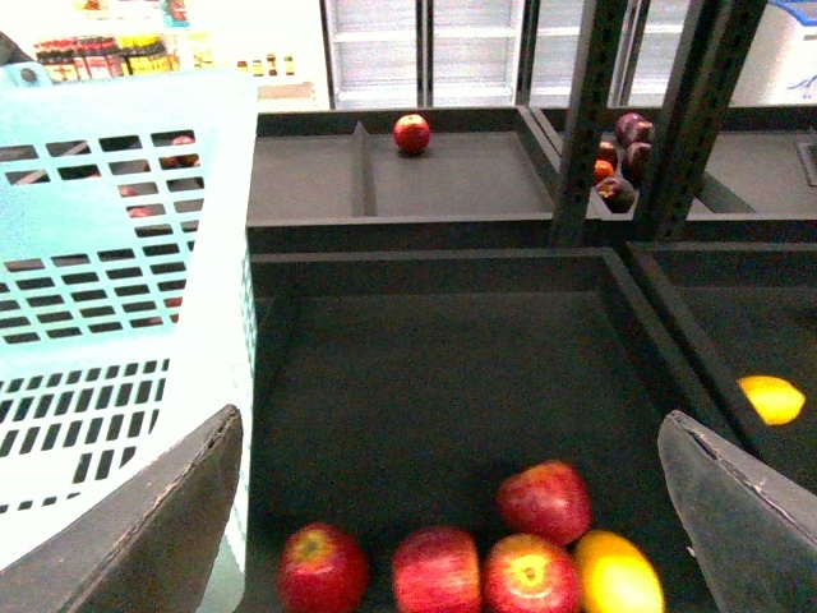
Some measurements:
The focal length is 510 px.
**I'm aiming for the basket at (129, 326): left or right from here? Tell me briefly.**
Hmm, left.

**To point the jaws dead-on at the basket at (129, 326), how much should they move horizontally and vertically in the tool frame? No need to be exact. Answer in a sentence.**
It's 225 millimetres left and 136 millimetres down in the gripper's frame.

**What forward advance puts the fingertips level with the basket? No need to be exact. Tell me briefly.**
258 millimetres forward.

